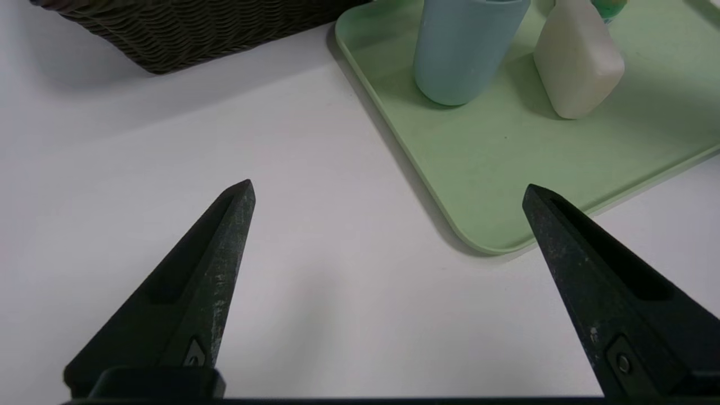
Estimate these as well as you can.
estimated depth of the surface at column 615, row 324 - 7.7 centimetres
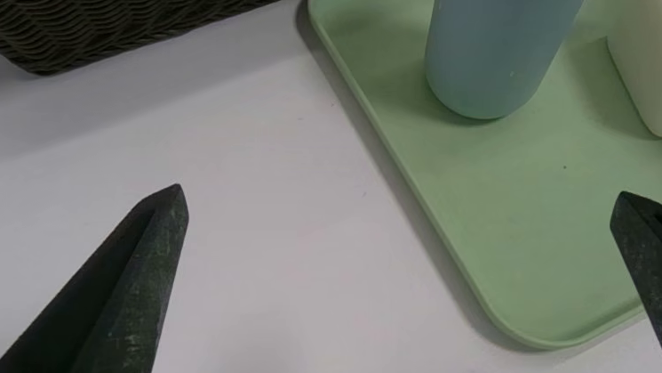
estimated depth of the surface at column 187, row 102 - 33.7 centimetres
